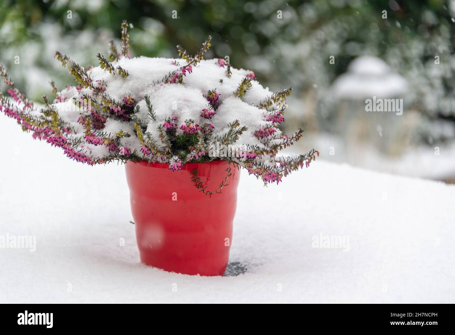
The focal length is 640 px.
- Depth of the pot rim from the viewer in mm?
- 741 millimeters.
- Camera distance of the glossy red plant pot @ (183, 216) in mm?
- 761 millimeters.
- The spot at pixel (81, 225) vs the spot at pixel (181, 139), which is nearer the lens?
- The spot at pixel (181, 139).
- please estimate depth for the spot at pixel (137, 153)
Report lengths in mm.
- 738 millimeters.
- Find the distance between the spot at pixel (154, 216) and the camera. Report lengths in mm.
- 772 millimeters.
